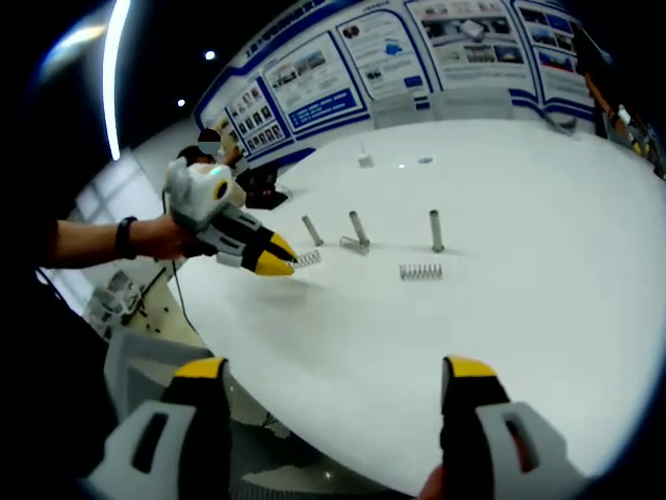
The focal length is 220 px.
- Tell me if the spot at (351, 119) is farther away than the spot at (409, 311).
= Yes
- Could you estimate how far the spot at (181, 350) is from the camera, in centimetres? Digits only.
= 25.1
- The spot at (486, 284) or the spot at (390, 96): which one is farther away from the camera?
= spot at (390, 96)
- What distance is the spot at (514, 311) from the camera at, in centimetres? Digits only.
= 16.1
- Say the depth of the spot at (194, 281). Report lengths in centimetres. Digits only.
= 50.2
